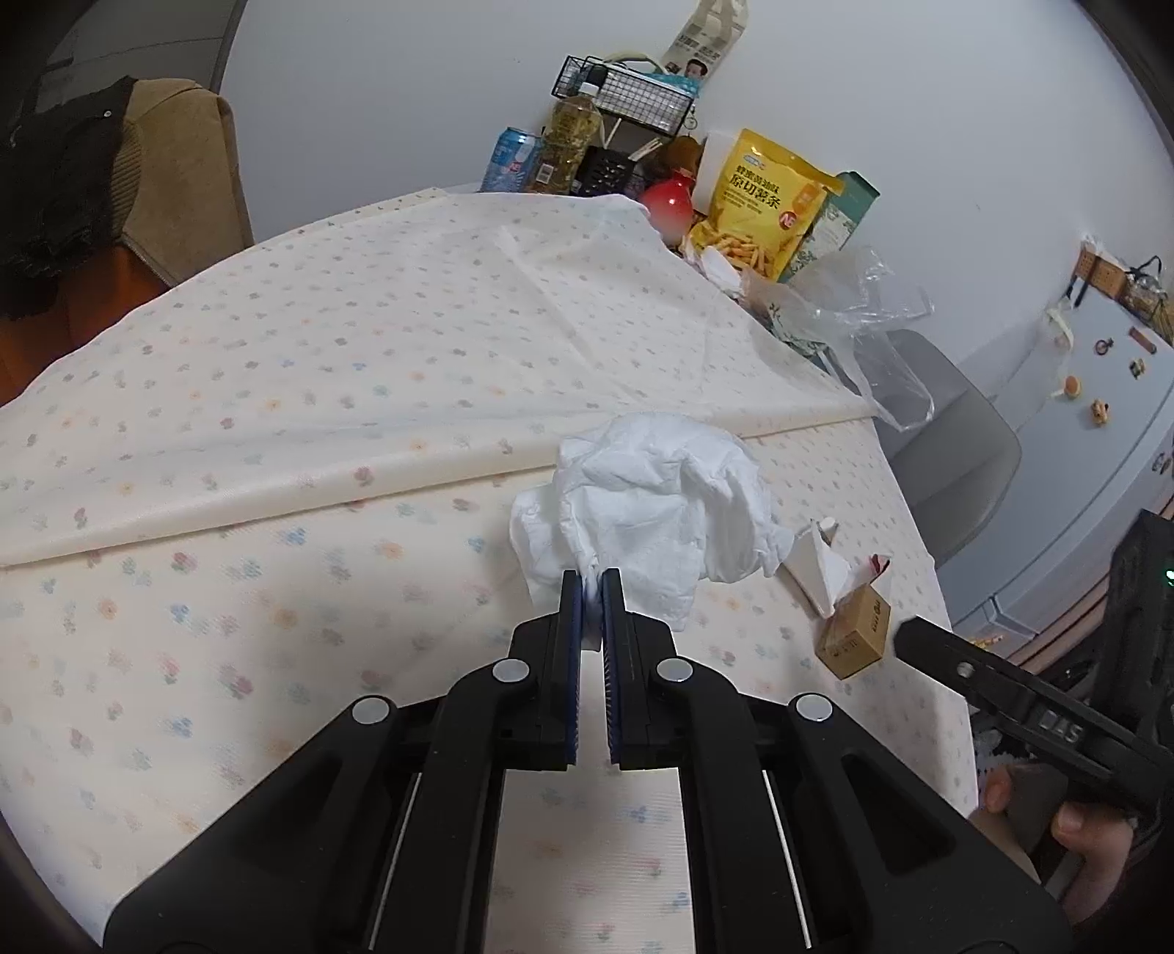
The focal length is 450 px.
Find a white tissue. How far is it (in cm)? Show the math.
Position in the image: (666, 498)
Opposite edges: (528, 583), (756, 465)
Apparent span = sqrt((756 - 528)^2 + (583 - 465)^2) = 257 px
Real span ≈ 7.2 cm
Distance from the camera = focal length * real span / apparent span = 450 * 7.2 / 257 = 12.6 cm
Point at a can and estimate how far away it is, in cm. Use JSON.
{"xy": [515, 150], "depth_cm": 50.7}
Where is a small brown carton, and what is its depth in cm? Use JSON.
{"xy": [853, 637], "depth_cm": 19.1}
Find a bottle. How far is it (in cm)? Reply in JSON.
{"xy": [577, 120], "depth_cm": 58.3}
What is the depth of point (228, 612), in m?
0.11
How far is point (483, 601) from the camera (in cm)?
16.5
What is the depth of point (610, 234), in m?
0.43
